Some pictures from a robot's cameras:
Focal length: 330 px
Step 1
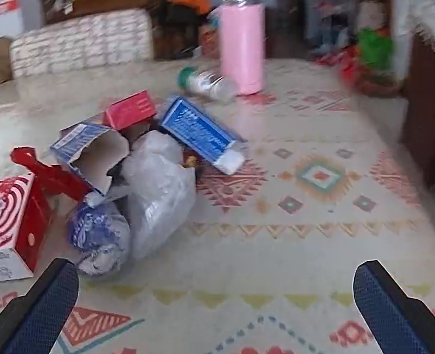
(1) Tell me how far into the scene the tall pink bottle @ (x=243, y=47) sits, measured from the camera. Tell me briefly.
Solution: 47.8 cm from the camera.
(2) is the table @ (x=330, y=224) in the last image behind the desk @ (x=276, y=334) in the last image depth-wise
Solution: yes
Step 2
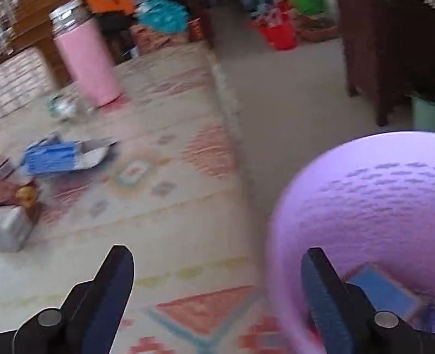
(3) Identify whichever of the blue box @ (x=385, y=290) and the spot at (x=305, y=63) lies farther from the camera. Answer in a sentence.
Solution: The spot at (x=305, y=63) is more distant.
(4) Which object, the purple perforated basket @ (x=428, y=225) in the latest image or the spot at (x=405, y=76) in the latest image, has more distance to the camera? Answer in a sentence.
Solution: The farther one is the spot at (x=405, y=76) in the latest image.
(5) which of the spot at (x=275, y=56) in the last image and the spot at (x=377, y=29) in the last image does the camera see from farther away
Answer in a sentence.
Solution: My answer is the spot at (x=275, y=56) in the last image.
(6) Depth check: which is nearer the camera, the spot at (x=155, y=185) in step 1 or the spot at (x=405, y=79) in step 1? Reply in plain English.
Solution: The spot at (x=155, y=185) in step 1, by the look of it.
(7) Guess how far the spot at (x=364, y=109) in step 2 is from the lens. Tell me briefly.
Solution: Estimated at 161.8 cm.
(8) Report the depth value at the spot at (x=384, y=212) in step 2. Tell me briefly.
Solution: About 29.1 cm from the camera.
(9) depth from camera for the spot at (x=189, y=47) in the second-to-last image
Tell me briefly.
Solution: About 276.2 cm.
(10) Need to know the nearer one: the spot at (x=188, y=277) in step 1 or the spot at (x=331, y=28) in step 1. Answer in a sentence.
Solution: The spot at (x=188, y=277) in step 1 sits closer.
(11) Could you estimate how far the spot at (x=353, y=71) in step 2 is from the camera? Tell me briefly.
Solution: Roughly 158.1 cm from the viewpoint.
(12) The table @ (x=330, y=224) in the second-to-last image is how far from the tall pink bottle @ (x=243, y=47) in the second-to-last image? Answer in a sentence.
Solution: I'd say 31.9 cm.
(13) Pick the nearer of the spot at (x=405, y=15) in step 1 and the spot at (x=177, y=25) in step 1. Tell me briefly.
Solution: Should be the spot at (x=405, y=15) in step 1.
